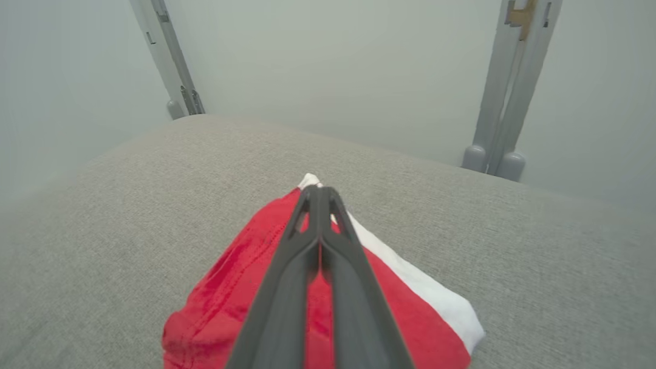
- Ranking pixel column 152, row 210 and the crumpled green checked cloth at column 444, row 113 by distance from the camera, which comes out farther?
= not found
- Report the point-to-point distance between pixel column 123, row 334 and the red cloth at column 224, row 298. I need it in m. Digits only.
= 0.118
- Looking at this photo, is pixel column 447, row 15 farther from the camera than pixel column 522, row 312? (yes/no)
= yes
